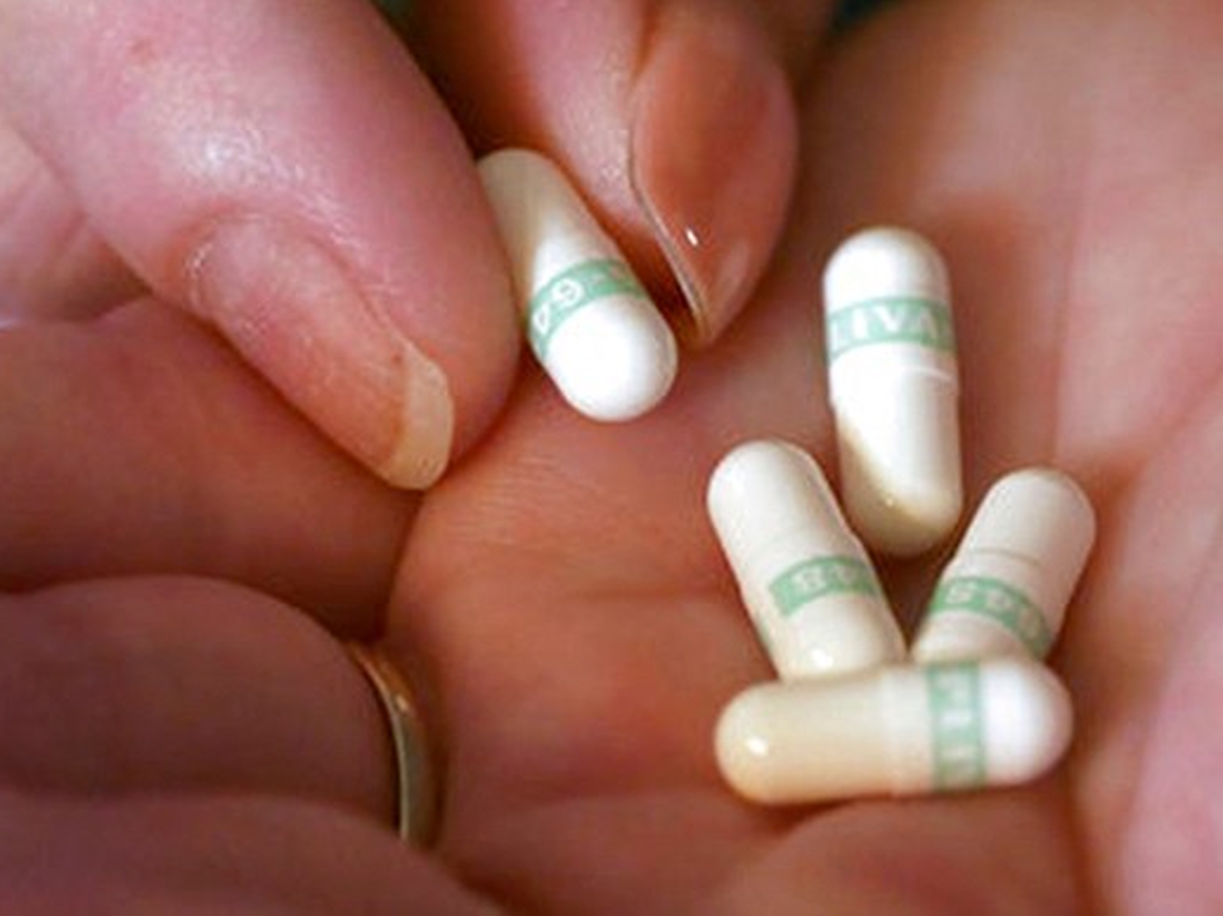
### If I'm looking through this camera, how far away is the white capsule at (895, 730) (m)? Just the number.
0.200

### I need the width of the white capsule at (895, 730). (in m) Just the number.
0.005

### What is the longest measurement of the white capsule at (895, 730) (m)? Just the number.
0.016

